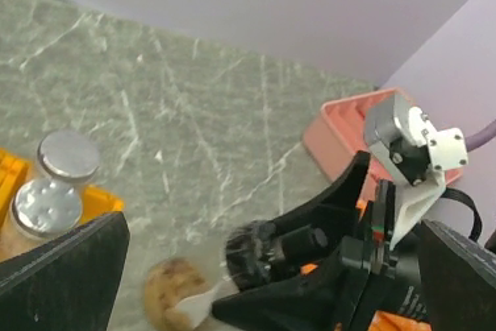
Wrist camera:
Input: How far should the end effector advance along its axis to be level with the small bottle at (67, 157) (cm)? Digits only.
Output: 23.6
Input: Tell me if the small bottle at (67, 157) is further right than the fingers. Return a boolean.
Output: False
